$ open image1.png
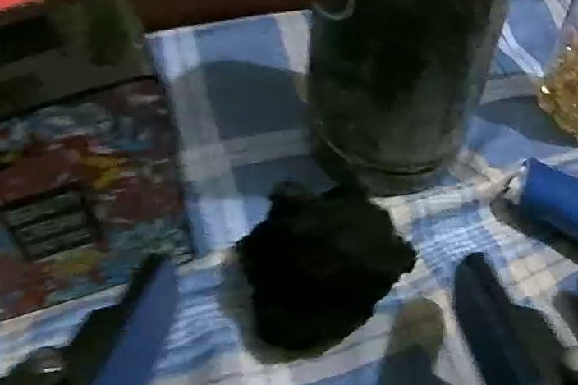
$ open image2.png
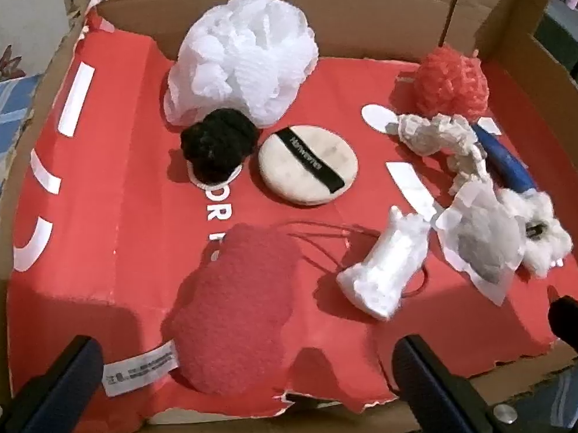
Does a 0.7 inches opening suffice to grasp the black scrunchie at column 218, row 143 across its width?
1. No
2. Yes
1.
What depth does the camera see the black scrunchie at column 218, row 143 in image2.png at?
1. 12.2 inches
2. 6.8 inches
2.
